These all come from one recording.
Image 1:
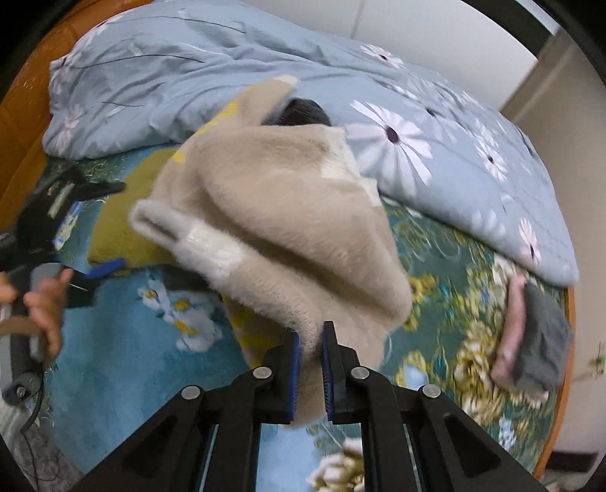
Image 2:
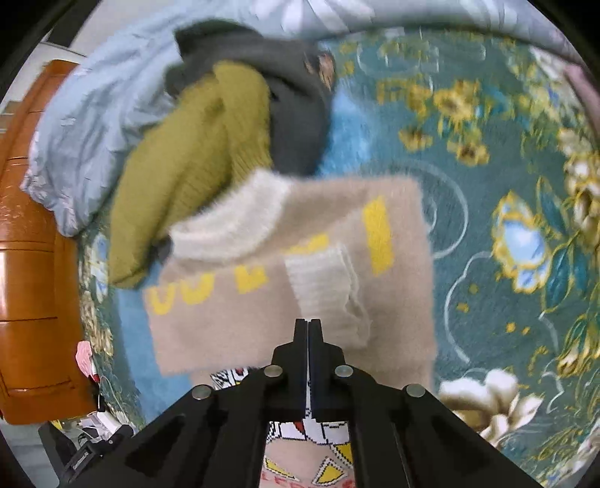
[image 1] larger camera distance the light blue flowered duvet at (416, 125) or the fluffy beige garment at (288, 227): the light blue flowered duvet
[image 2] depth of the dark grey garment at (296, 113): 194 mm
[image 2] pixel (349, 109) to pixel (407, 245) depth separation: 32 mm
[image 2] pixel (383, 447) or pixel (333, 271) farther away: pixel (333, 271)
